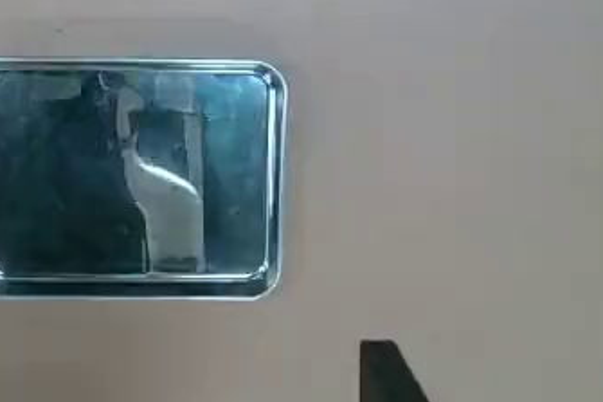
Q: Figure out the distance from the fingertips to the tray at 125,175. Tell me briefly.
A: Looks like 43.6 cm.
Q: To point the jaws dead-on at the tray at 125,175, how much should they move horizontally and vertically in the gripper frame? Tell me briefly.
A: Go 5.5 cm to the left and 5.7 cm down.
